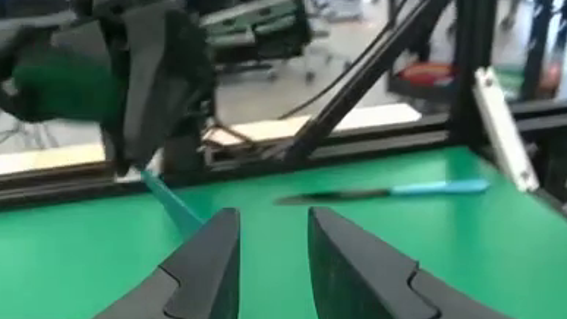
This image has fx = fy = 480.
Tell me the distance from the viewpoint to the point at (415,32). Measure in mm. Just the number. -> 560
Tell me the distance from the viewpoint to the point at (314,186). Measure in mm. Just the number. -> 560
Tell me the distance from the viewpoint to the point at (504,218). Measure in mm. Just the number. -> 487
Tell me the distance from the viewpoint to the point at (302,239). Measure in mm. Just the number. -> 469
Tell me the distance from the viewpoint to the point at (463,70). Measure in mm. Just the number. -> 599
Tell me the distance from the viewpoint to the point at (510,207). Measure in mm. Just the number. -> 505
